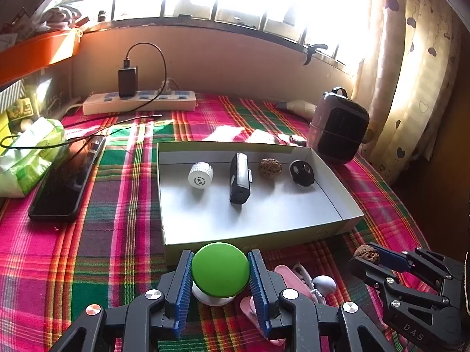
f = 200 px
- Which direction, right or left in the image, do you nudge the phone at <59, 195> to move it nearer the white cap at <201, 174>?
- right
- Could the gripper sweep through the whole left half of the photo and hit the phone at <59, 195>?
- yes
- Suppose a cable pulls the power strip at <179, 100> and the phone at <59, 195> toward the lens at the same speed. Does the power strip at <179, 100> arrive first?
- no
